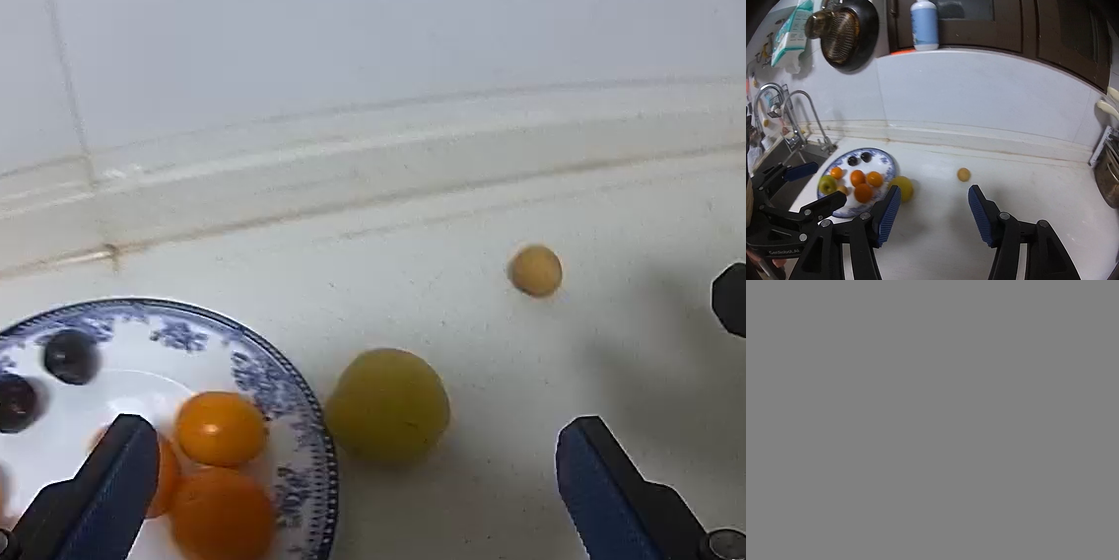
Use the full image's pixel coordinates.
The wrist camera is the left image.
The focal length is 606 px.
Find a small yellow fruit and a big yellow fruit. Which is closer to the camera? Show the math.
Small yellow fruit: pixel (535, 271), depth ≈ 31.6 cm
Big yellow fruit: pixel (390, 419), depth ≈ 22.4 cm
Compare the depths: 22.4 < 31.6
Answer: big yellow fruit
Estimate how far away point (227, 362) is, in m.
0.28
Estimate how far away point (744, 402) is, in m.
0.26
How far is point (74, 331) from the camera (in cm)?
27.6
